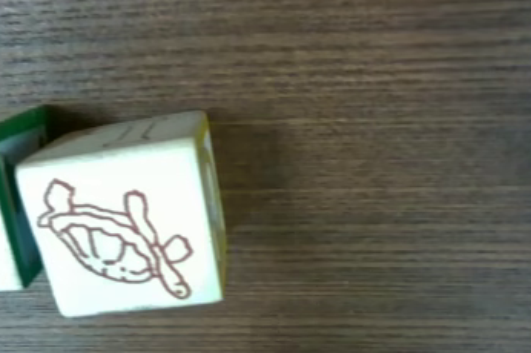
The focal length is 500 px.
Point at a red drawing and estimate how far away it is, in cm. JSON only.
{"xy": [111, 240], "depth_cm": 8.3}
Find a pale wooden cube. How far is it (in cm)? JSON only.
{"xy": [117, 186], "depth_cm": 8.0}
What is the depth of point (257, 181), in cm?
10.8
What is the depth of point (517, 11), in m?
0.091
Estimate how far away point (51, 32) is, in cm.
9.9
